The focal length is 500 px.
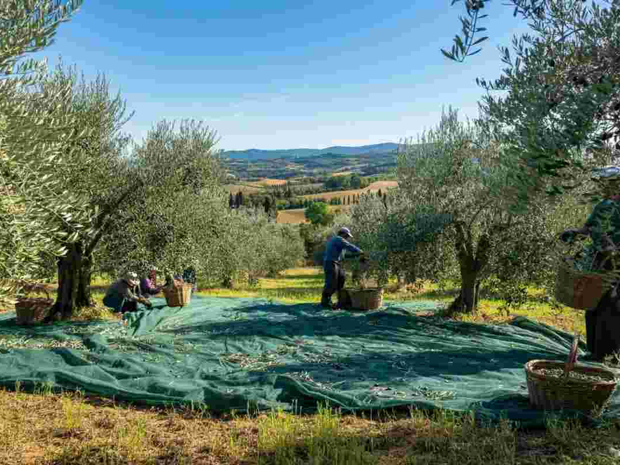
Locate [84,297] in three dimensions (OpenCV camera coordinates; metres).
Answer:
(-5.89, 1.69, 12.92)

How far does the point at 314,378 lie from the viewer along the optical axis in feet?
24.6

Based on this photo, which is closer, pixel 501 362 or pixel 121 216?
pixel 501 362

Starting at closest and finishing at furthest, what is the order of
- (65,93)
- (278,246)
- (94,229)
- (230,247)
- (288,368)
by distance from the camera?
(288,368) < (65,93) < (94,229) < (230,247) < (278,246)

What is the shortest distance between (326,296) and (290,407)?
7897mm

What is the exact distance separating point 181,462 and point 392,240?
8.17 metres

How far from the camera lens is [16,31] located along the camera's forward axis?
439 centimetres

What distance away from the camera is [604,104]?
386 cm

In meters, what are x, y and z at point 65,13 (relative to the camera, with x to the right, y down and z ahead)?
(-2.26, -2.02, 4.57)

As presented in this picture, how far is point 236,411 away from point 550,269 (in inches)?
307

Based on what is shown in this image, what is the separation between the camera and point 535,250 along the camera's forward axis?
36.4 feet

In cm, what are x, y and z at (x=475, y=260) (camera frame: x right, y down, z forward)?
(406, 69, 1238)

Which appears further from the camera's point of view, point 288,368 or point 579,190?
point 579,190

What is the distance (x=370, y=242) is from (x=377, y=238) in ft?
3.20

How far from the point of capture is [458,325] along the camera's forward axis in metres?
11.0

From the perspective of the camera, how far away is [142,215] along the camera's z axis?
11977 millimetres

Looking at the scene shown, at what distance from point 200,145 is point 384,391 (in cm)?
894

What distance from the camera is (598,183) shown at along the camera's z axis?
3.94 metres

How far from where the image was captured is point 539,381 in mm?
5828

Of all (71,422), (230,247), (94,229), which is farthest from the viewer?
(230,247)

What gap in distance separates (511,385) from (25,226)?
21.3 feet

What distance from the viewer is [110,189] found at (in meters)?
11.7

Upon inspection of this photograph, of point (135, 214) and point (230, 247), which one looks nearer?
point (135, 214)
